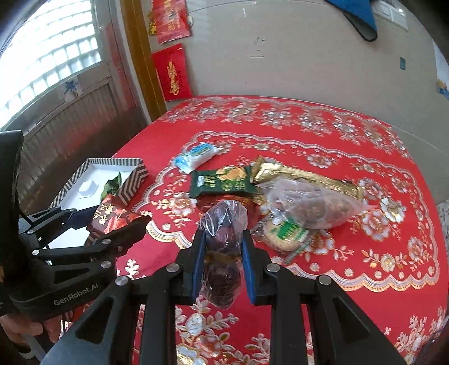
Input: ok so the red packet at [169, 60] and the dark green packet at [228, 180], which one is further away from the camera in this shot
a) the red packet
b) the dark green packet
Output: a
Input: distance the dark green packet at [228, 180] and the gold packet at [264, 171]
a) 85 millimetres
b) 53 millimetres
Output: b
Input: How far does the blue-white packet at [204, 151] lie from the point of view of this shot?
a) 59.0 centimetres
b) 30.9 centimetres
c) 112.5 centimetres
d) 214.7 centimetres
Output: b
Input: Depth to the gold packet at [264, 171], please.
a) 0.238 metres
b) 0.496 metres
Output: a
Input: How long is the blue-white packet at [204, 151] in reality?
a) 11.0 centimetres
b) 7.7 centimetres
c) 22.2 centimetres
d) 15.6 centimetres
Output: b
